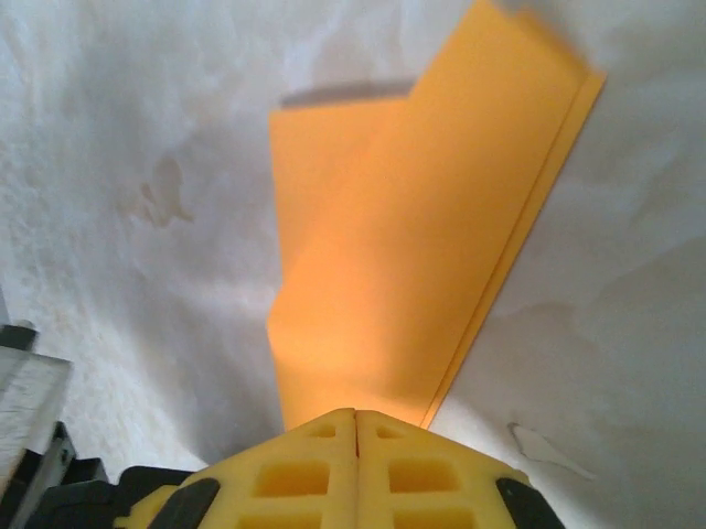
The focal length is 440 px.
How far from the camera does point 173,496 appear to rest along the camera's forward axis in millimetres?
60

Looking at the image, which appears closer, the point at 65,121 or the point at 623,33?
the point at 623,33

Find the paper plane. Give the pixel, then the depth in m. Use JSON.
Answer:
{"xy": [408, 254], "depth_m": 0.095}

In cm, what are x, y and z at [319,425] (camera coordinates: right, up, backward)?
(-0.6, -3.0, -8.2)

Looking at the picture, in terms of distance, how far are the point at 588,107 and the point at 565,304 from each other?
0.033 m

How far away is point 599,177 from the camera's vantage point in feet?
0.228

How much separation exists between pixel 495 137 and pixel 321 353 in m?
0.073

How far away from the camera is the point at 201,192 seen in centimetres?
15.6

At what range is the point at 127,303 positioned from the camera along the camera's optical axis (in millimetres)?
234

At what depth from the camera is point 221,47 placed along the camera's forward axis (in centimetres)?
13.1

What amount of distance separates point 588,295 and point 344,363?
63 mm

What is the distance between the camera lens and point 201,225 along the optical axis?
16.1 centimetres

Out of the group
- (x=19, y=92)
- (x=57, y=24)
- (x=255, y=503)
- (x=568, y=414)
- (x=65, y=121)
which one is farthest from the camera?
(x=19, y=92)

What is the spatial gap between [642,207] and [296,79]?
8.4cm

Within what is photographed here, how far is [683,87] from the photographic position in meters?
0.060

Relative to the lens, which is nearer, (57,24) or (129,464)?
(57,24)

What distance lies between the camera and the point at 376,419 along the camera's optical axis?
8.4 centimetres

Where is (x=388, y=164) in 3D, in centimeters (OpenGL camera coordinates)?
(0.8, 2.3, -9.4)
